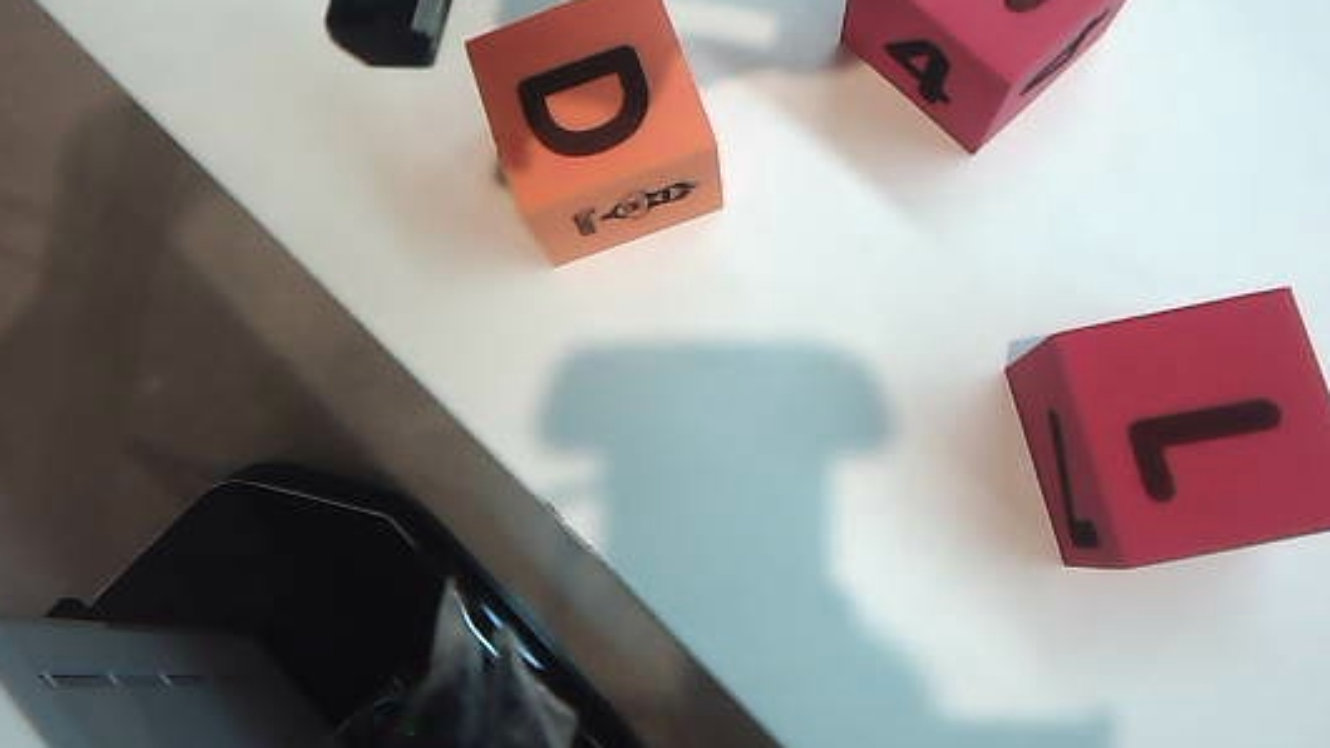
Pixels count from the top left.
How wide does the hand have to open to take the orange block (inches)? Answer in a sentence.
The estimated width of the orange block is 2.0 inches.
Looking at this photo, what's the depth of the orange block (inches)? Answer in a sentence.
The camera is separated from the orange block by 11.0 inches.
